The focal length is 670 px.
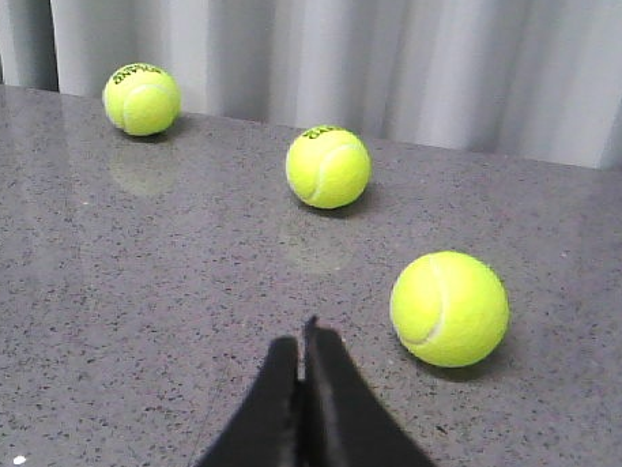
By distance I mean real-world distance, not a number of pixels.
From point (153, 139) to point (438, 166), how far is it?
0.889ft

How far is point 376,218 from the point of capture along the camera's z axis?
0.543 meters

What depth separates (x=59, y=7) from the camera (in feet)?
2.163

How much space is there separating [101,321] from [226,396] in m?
0.098

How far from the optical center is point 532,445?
365mm

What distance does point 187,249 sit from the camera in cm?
48.3

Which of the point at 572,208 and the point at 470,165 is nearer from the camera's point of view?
the point at 572,208

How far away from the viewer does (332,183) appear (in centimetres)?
51.2

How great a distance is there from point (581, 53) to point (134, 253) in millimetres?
440

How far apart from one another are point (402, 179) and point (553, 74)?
18.2 cm

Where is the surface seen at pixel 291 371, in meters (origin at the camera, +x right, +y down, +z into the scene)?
(-0.003, 0.020, 0.099)

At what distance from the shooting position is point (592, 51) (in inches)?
24.13

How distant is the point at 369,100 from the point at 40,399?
440 millimetres

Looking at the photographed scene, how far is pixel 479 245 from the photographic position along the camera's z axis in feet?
1.716

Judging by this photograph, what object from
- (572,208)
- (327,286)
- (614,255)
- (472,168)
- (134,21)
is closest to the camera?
(327,286)

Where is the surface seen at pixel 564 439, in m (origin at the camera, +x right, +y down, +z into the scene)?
(0.135, 0.109, 0.371)

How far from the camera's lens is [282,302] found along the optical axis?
0.444 meters

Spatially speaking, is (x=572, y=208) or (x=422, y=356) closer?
(x=422, y=356)

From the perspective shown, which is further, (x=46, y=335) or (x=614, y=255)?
(x=614, y=255)

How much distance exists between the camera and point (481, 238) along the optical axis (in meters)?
0.531

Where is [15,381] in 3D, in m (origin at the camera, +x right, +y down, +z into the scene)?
(-0.161, 0.081, 0.368)

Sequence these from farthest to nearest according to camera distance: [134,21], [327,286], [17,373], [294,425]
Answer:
1. [134,21]
2. [327,286]
3. [17,373]
4. [294,425]

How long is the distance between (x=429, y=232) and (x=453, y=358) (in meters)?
0.166
